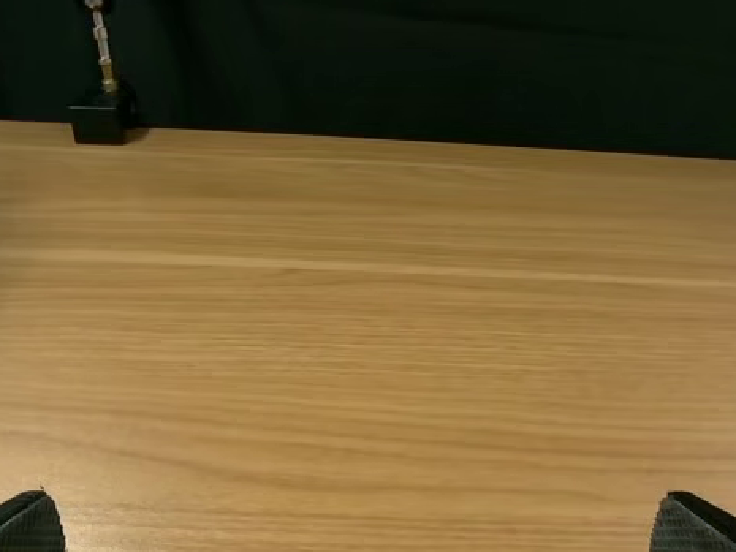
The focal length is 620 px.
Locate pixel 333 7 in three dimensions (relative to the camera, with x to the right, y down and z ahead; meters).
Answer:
(-0.037, -0.282, 0.653)

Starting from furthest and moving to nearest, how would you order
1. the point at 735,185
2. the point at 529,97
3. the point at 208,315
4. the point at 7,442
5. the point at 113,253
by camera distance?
the point at 529,97 → the point at 735,185 → the point at 113,253 → the point at 208,315 → the point at 7,442

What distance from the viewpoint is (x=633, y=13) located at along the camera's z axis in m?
0.634

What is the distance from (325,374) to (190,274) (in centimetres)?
12.8

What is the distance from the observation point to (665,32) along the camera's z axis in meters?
0.641

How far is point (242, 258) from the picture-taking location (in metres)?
0.420

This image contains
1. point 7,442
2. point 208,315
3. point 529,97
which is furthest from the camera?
point 529,97

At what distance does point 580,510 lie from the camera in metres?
0.268

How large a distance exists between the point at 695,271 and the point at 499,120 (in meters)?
0.320

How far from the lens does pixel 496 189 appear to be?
535 millimetres

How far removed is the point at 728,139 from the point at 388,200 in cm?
43.5

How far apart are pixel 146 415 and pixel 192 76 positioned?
19.97 inches

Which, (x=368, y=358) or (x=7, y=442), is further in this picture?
(x=368, y=358)

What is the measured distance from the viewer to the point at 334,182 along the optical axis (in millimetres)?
524

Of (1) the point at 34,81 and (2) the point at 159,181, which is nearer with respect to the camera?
(2) the point at 159,181

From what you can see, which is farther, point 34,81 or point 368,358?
point 34,81

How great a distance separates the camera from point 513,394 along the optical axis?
32.6 centimetres

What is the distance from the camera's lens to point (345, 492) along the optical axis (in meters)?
0.267

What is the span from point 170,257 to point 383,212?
0.167 m

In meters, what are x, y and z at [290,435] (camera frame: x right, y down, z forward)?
(-0.037, 0.077, 0.293)

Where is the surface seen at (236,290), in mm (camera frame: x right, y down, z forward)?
(-83, 9, 389)

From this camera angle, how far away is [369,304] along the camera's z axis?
0.385 m

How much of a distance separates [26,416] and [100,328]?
71 millimetres
